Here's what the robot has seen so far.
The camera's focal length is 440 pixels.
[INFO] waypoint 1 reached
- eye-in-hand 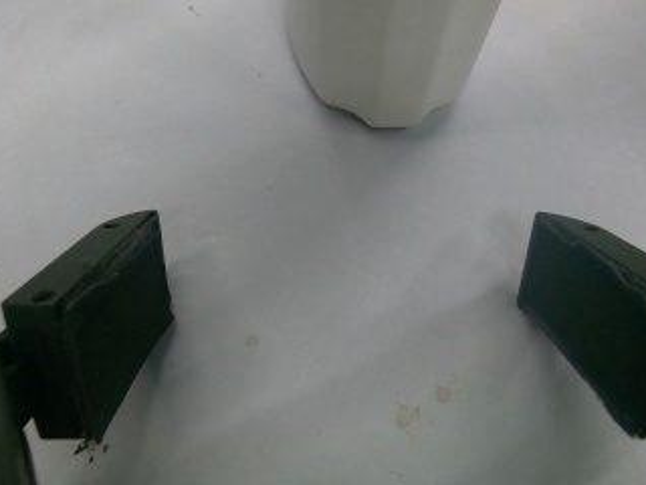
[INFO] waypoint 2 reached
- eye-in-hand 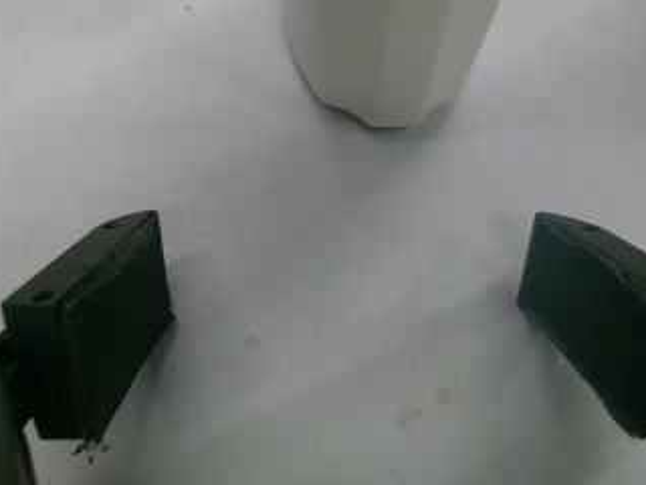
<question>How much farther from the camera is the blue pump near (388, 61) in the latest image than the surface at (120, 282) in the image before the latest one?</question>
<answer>1.2 inches</answer>
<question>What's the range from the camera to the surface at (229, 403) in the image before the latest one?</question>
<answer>approximately 3.6 inches</answer>
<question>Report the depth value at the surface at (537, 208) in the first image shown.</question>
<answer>approximately 4.6 inches</answer>
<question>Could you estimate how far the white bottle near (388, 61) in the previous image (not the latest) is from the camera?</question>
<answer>approximately 4.1 inches</answer>
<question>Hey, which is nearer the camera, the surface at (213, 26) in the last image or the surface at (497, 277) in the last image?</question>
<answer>the surface at (497, 277) in the last image</answer>
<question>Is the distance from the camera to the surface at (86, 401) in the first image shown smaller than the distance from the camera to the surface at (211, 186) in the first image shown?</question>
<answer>yep</answer>
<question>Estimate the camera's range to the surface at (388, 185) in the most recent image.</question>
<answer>approximately 4.6 inches</answer>
